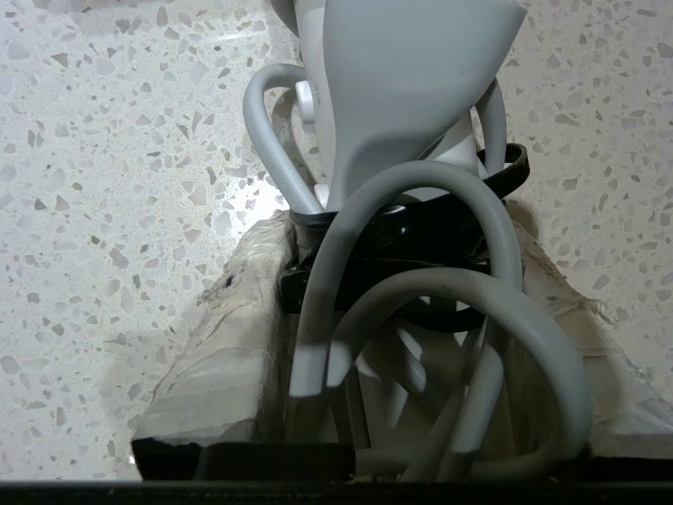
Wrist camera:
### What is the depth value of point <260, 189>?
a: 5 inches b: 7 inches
a: 5 inches

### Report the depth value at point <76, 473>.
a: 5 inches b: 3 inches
a: 5 inches

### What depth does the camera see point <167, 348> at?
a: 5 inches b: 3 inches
a: 5 inches

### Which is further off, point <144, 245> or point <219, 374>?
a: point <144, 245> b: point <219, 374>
a: point <144, 245>

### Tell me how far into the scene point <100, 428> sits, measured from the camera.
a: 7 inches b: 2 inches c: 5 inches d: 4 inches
c: 5 inches

